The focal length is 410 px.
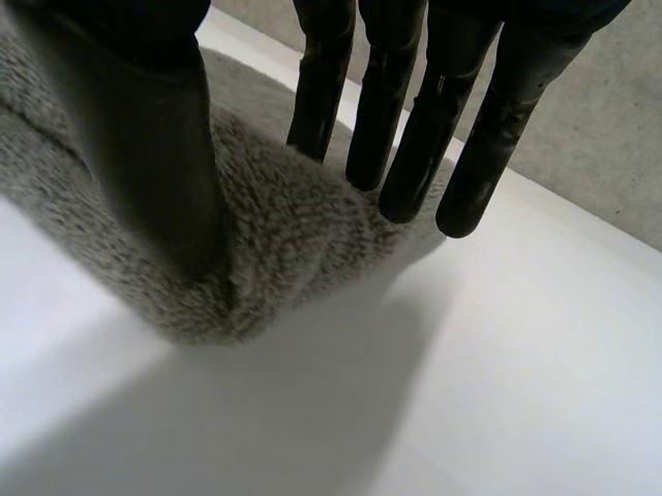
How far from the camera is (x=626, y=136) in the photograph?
50.8 centimetres

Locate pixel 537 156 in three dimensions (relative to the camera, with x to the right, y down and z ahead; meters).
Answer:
(0.292, -0.122, 0.563)

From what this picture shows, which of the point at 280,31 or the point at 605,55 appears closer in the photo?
the point at 605,55

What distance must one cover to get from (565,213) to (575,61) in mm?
195

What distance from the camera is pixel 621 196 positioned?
1.737 feet

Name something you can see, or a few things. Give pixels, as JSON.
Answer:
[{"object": "towel", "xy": [278, 239]}]

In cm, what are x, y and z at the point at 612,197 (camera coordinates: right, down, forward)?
(37.8, -6.2, 53.4)

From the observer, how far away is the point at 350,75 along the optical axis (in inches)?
25.79

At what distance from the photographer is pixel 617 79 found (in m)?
0.496

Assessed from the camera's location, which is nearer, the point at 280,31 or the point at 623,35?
the point at 623,35

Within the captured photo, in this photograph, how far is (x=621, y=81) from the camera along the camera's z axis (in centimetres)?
49.4

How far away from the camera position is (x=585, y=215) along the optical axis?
0.520 metres

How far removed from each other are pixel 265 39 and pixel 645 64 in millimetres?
538

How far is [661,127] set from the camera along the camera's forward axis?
49.0cm

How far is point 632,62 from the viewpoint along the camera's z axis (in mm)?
484

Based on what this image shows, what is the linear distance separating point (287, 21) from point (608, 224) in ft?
1.897

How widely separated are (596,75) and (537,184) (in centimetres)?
14.7

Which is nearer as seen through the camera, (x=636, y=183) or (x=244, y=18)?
(x=636, y=183)
